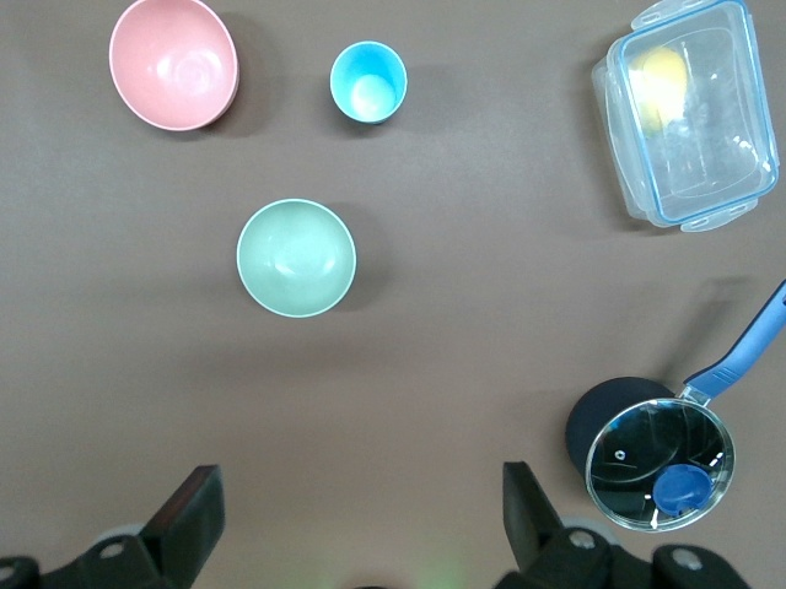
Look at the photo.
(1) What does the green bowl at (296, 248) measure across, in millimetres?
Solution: 134 millimetres
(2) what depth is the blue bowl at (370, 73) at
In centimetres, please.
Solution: 53.9 centimetres
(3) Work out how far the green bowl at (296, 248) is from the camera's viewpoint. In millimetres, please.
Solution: 568 millimetres
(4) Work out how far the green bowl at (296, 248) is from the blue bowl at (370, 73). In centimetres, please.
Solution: 21.9 centimetres
